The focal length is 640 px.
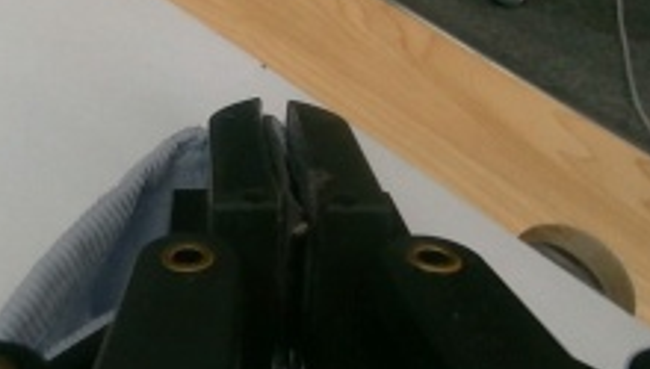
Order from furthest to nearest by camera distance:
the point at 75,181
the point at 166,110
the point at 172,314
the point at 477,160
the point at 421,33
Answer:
the point at 421,33, the point at 477,160, the point at 166,110, the point at 75,181, the point at 172,314

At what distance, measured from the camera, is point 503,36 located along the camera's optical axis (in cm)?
129.9

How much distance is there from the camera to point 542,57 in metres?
1.29

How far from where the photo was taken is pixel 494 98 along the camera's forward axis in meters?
0.33

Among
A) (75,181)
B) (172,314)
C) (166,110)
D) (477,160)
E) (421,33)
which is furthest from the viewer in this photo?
(421,33)

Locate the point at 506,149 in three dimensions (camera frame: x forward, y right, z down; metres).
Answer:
(0.314, 0.081, -0.017)

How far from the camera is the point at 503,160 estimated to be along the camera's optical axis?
31.0 cm

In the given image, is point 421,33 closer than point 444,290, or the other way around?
point 444,290

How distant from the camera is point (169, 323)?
6.3 centimetres

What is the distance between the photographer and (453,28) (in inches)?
50.55

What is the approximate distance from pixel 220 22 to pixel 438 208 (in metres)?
0.14

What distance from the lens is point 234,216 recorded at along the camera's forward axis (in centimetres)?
8.2

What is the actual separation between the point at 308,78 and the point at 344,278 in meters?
0.23

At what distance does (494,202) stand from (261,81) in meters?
0.11

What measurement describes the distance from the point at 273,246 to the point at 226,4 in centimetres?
26.6

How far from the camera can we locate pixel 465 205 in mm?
270

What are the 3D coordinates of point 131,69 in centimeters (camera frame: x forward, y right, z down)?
(26.6, -8.4, -5.0)

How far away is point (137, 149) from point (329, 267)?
0.18m

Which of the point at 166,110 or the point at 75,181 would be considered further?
the point at 166,110

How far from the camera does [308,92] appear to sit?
306mm

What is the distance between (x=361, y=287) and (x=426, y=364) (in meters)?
0.02

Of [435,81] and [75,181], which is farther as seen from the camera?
[435,81]

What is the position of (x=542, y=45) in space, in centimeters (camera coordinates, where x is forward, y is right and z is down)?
(130.7, 41.0, -27.1)
